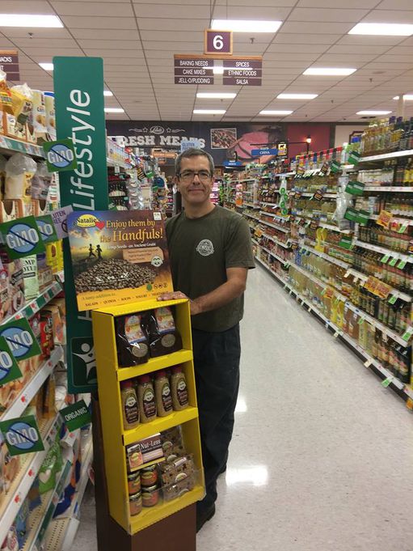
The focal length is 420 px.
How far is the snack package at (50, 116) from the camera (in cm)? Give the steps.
Opposite edges: (48, 92), (51, 140)
True size ≈ 22.7 cm
Size in the image = √((51 − 48)² + (140 − 92)²) = 48 px
Depth = focal length × true size / size in the image = 420 × 22.7 / 48 = 198.6 cm
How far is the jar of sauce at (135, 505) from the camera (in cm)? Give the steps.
Opposite edges: (135, 494), (136, 515)
True size ≈ 8.5 cm
Size in the image = √((136 − 135)² + (515 − 494)²) = 21 px
Depth = focal length × true size / size in the image = 420 × 8.5 / 21 = 170.0 cm
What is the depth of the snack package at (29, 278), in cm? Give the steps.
Opposite edges: (27, 256), (33, 299)
True size ≈ 16.7 cm
Size in the image = √((33 − 27)² + (299 − 256)²) = 43 px
Depth = focal length × true size / size in the image = 420 × 16.7 / 43 = 163.1 cm
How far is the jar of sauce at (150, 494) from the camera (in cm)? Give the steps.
Opposite edges: (152, 485), (152, 506)
True size ≈ 8.8 cm
Size in the image = 506 − 485 = 21 px
Depth = focal length × true size / size in the image = 420 × 8.8 / 21 = 176.0 cm
